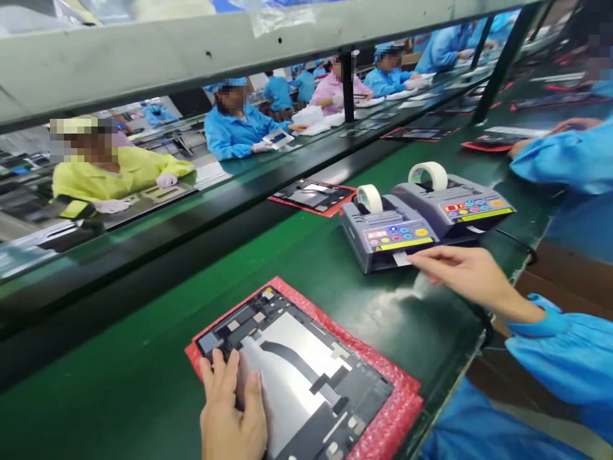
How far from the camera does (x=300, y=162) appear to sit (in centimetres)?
126.0

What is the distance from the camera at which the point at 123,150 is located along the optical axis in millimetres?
924

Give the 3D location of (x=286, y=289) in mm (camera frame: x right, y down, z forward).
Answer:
(-37, 146, 367)

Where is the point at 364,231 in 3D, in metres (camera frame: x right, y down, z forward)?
(0.093, 0.003, 0.323)

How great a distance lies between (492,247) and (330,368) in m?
0.408

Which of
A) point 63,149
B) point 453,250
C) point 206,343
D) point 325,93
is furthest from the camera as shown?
point 325,93

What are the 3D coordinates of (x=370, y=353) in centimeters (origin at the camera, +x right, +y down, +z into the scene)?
(8.4, 21.4, 26.3)

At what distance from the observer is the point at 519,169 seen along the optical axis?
509 millimetres

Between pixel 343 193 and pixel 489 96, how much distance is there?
0.820 m

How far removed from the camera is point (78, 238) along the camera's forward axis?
2.368 ft

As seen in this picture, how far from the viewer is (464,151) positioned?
73.1cm

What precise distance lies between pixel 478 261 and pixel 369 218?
168mm

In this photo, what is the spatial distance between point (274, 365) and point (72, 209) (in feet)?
3.629

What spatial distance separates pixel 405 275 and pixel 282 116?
4970 mm

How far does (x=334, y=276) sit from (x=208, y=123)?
4.252 feet

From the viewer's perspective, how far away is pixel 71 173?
33.05 inches

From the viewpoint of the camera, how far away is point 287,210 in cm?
63.8

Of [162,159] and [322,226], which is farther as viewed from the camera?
[162,159]

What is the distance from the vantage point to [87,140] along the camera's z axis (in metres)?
0.871

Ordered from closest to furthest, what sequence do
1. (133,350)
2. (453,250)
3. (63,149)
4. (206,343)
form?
(453,250) < (206,343) < (133,350) < (63,149)

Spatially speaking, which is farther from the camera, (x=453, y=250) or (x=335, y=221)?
(x=335, y=221)

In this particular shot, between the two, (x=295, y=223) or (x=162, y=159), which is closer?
(x=295, y=223)

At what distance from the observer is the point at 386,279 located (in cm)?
39.2
